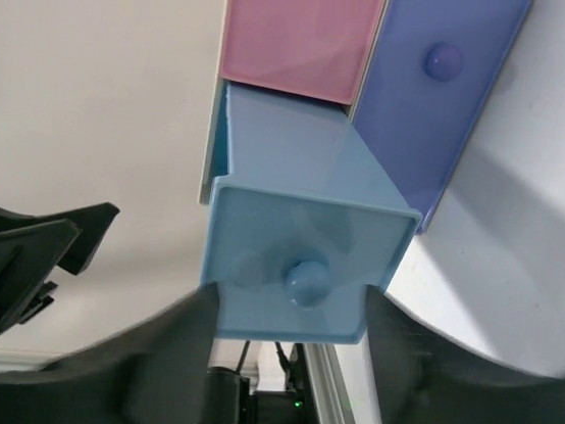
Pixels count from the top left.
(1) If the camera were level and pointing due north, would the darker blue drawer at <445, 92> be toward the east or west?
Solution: east
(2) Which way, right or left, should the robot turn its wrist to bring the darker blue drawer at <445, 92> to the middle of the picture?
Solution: right
